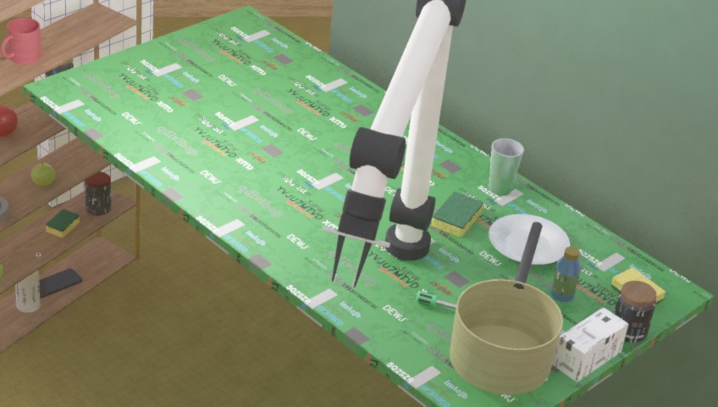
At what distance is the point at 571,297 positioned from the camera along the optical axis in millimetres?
2927

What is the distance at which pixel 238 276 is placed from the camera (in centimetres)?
436.2

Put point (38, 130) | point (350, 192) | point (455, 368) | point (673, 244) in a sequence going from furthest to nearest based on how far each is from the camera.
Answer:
1. point (38, 130)
2. point (673, 244)
3. point (455, 368)
4. point (350, 192)

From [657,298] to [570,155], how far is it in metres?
0.736

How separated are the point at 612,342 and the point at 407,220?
0.480 meters

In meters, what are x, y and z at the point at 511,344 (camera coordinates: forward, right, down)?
(2.799, 0.295, 0.272)

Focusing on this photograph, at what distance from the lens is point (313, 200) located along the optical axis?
3123 millimetres

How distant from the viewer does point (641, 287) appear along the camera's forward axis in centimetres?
282.0

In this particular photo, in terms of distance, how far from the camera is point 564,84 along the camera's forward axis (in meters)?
3.527

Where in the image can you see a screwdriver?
(432, 300)

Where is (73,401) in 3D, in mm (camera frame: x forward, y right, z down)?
(3876, -763, 528)

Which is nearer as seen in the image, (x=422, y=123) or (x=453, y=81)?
(x=422, y=123)

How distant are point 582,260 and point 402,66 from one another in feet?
2.425

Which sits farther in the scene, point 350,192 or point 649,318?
point 649,318

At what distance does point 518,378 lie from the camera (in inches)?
105.01

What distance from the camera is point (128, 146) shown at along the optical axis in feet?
10.565

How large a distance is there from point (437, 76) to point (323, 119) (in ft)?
2.256

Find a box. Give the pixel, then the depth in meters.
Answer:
[590, 344], 2.714 meters

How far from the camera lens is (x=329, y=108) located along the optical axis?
11.240ft
